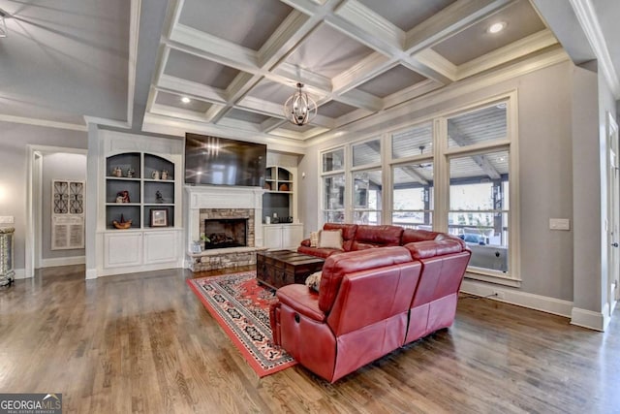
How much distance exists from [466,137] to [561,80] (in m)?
1.19

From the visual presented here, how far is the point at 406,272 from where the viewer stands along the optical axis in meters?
2.20

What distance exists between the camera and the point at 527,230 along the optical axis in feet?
11.9

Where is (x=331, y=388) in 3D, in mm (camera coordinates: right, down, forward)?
(158, 1310, 2047)

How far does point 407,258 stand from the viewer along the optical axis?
2285 millimetres

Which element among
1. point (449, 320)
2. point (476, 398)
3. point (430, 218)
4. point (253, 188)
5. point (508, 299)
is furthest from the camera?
point (253, 188)

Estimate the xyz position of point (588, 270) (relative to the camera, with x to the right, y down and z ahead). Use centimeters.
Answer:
(300, 68, 305)

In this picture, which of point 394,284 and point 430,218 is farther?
point 430,218

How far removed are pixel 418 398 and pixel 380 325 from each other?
0.51 m

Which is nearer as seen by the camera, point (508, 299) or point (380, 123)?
point (508, 299)

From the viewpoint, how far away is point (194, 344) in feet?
8.84

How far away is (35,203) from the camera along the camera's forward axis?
570 centimetres

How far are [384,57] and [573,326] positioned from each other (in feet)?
12.4

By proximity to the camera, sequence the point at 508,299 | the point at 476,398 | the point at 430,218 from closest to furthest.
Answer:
the point at 476,398
the point at 508,299
the point at 430,218

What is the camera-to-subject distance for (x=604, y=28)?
277 centimetres

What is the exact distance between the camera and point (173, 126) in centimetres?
579

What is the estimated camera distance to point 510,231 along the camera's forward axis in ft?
12.5

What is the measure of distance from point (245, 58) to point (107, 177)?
3944mm

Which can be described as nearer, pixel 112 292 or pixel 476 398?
pixel 476 398

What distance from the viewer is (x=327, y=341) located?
1.99 metres

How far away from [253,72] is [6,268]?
5.17 metres

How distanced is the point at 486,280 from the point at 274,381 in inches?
132

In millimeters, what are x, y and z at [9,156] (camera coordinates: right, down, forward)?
(-5436, -910, 5117)
